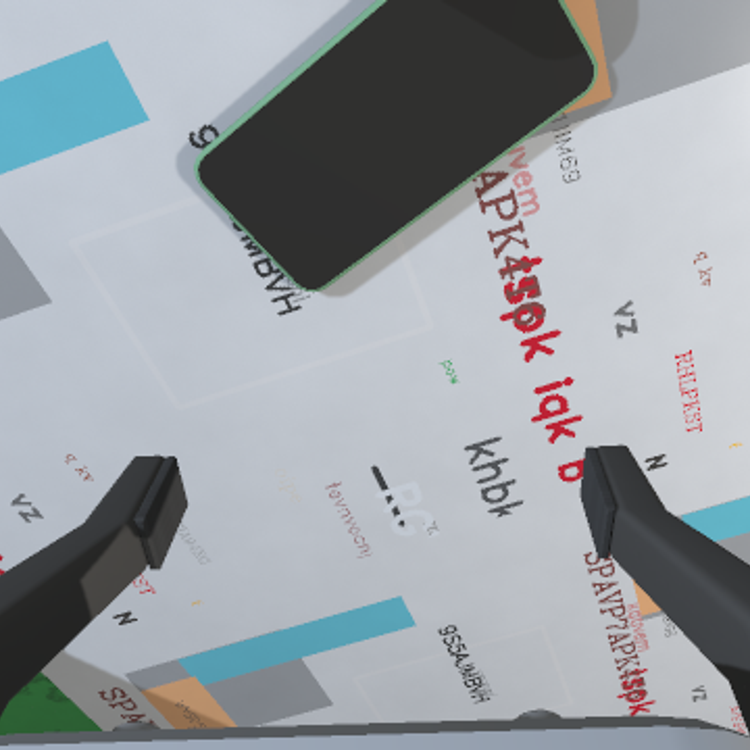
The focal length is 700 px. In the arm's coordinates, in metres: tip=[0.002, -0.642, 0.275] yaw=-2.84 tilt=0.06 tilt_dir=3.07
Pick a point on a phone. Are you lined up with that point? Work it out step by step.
Phone: pixel (390, 126)
Where the gripper would land: (378, 160)
Offset right in the image: about 0.006 m
Offset up in the image: about 0.013 m
Image right, in the arm's axes = (cos(yaw), sin(yaw)) = (cos(-2.84), sin(-2.84)) = (-0.955, -0.297)
Image up, in the arm's axes = (-sin(yaw), cos(yaw)) = (0.297, -0.955)
Move = offset right * image right + offset up * image up = 0.006 * (-0.955, -0.297) + 0.013 * (0.297, -0.955) = (-0.002, -0.014) m
Goal = tip + move = (0.002, -0.642) + (-0.002, -0.014) = (0.000, -0.656) m
Distance to move = sqrt((-0.002)^2 + (-0.014)^2) = 0.014 m
Lined up (within 0.02 m)? 0.014 < 0.02, so yes
